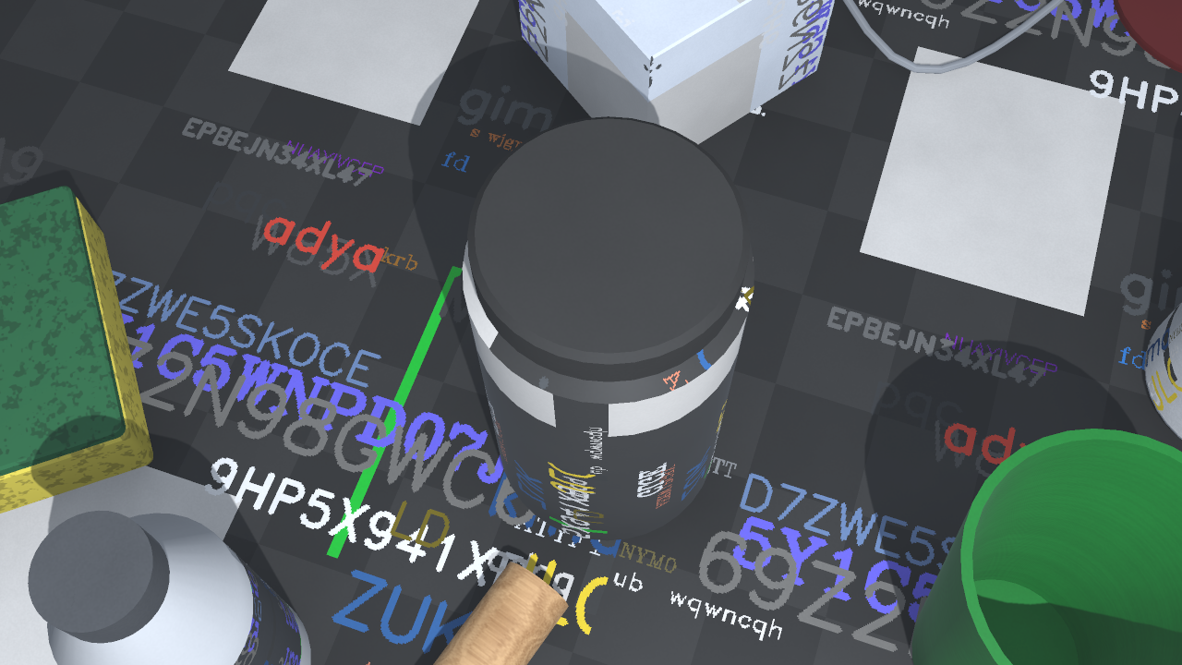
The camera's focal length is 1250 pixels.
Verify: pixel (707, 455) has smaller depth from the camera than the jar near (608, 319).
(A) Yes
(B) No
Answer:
B
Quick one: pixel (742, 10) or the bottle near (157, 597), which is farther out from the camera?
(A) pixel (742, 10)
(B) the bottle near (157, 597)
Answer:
A
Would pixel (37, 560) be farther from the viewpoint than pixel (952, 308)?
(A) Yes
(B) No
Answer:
B
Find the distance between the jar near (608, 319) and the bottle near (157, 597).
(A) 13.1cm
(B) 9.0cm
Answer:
A
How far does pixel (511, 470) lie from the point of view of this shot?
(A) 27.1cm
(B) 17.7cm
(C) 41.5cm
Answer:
C
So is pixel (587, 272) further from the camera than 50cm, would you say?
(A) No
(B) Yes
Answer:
A
